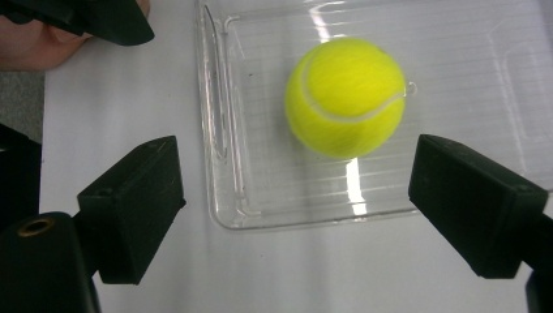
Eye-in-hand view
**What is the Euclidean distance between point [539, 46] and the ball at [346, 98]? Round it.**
0.18 m

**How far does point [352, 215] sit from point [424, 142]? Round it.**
0.11 m

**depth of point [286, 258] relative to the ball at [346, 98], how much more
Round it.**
0.05 m

